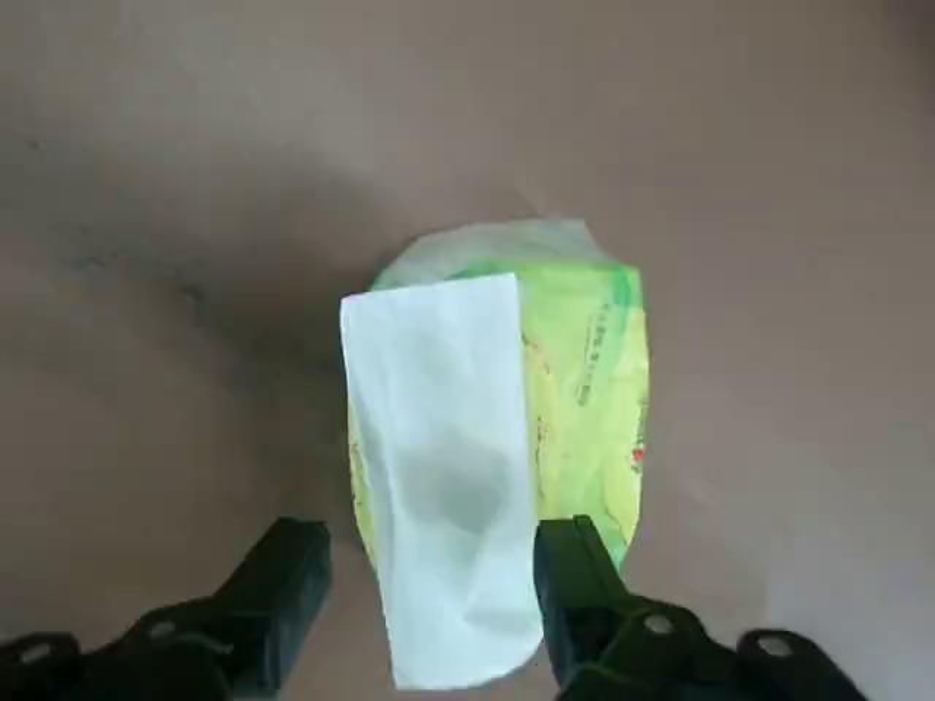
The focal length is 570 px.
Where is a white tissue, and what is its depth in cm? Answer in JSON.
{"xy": [433, 351], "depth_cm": 16.2}
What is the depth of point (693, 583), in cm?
29.7
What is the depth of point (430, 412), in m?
0.165
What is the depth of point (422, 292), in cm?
15.8
